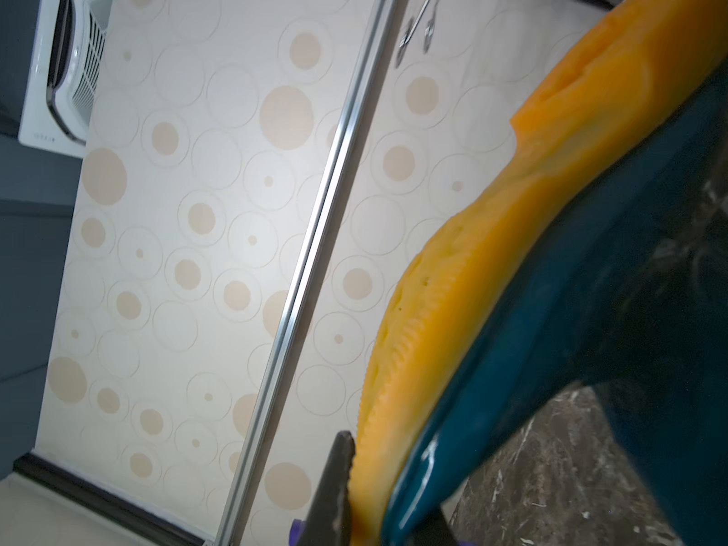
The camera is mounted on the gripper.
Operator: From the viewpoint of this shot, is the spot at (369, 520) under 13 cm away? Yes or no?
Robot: Yes.
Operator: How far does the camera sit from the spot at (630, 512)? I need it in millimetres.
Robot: Maybe 251 mm.
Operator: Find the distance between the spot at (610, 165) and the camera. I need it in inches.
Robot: Its depth is about 2.6 in.
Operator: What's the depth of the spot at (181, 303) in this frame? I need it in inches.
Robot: I'd estimate 25.6 in.
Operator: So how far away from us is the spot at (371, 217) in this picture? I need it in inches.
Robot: Depth: 22.5 in.
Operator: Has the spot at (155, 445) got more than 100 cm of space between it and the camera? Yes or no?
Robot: No.
